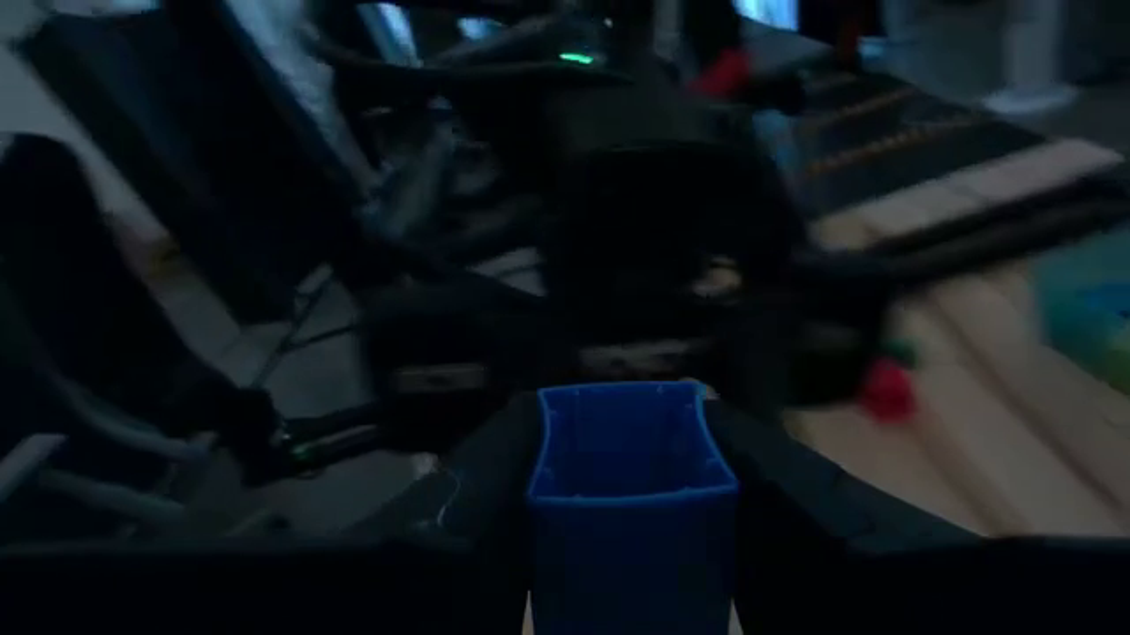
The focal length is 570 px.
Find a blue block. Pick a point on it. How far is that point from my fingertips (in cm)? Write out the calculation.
Where the fingertips would meet: pixel (627, 417), depth ≈ 10.9 cm
Blue block: pixel (632, 484), depth ≈ 10.8 cm
Ahead = object depth - fingertip depth = 10.8 - 10.9 = -0.1 cm
Right of the fingertips ≈ 0.1 cm
Down from the fingertips ≈ 1.3 cm
Total distance = sqrt(ahead^2 + right^2 + down^2) = sqrt((-0.1)^2 + 0.1^2 + 1.3^2) = 1.3 cm
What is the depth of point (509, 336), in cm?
17.9
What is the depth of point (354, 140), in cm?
398.8
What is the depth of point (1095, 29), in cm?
231.0
